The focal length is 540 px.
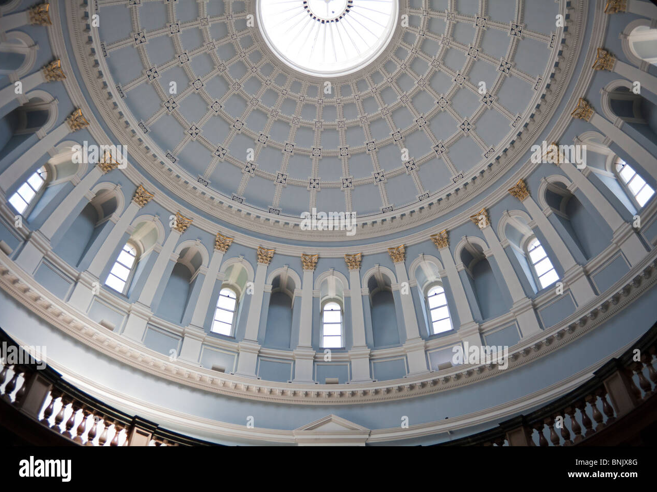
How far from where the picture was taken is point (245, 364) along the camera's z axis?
23.3 meters

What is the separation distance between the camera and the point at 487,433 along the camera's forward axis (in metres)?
14.5

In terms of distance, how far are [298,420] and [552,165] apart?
15.1 meters

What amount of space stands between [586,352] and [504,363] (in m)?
2.98

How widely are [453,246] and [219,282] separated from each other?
36.8 ft

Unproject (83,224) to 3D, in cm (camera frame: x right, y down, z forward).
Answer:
(-1038, -93, 2300)

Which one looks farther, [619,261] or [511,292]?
[511,292]

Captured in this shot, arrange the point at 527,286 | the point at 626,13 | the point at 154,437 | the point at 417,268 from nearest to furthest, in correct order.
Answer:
1. the point at 154,437
2. the point at 626,13
3. the point at 527,286
4. the point at 417,268

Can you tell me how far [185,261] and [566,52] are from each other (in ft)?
62.7

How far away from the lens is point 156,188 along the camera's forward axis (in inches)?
1008

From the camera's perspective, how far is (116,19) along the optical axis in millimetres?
24121

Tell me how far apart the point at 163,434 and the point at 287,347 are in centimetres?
1046

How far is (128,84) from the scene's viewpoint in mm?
25324

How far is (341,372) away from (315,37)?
19.5m

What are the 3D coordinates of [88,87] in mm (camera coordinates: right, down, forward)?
(-10082, -6668, 22871)

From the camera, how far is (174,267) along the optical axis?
2603 centimetres

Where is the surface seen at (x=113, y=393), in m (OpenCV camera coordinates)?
(-7.55, 5.21, 19.11)

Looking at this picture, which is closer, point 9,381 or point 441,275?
point 9,381

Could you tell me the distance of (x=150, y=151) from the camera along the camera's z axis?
2547cm

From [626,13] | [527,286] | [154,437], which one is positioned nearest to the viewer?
[154,437]

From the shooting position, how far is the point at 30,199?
20480 mm

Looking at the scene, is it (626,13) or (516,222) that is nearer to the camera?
(626,13)

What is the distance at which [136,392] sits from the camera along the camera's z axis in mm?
19997
